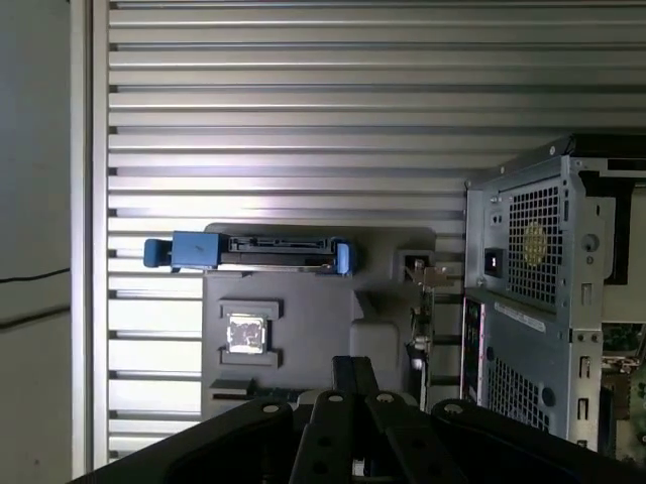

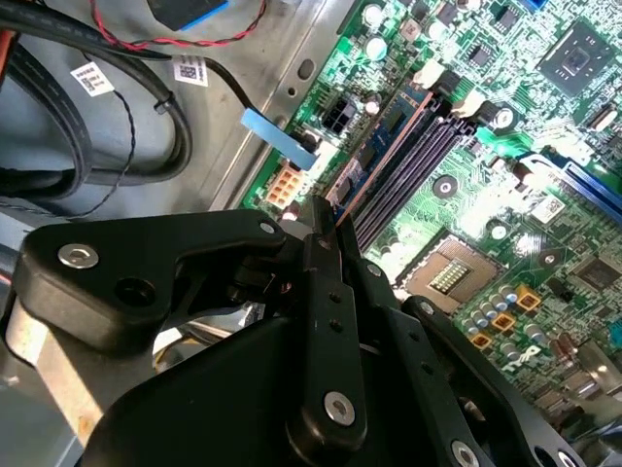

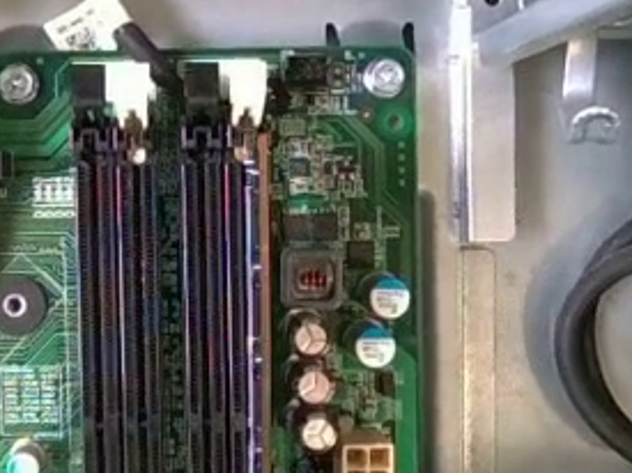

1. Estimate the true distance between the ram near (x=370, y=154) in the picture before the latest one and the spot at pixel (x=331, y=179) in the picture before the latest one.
30 millimeters
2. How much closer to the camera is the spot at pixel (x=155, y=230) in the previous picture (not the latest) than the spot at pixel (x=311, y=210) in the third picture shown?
99 millimeters
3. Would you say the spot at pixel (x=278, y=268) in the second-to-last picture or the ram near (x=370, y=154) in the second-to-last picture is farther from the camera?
the ram near (x=370, y=154) in the second-to-last picture
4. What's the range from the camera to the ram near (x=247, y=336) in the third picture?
172 millimeters
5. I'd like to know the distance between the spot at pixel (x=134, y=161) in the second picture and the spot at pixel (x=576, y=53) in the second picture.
211 millimeters
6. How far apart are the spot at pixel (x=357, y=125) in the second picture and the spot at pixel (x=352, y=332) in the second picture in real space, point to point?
115 millimeters
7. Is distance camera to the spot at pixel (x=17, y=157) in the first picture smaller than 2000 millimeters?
yep
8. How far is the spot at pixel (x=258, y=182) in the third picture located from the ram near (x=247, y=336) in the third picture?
29 millimeters
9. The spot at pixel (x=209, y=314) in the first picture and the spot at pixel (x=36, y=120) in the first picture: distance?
1260 millimeters
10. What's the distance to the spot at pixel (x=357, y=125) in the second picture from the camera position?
173 millimeters
